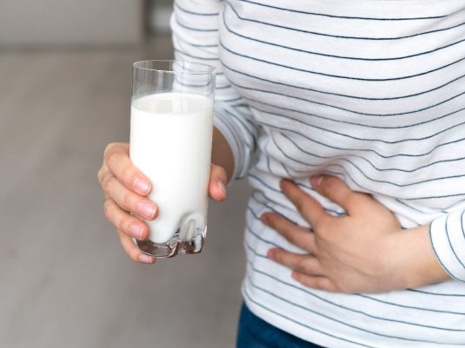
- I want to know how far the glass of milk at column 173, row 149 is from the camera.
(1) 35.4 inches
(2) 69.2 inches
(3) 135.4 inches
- 1
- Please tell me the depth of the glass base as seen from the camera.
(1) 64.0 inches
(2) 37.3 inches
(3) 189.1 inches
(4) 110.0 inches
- 2
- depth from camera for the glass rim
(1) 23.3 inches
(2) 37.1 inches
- 2
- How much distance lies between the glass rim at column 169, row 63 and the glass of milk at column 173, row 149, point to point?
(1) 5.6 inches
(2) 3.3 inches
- 2
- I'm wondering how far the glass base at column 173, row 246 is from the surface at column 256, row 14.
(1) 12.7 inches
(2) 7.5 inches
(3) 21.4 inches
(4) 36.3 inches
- 2
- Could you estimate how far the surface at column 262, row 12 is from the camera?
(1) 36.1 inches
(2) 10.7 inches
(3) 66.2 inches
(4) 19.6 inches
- 1
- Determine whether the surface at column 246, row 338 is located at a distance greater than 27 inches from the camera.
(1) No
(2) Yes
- 2
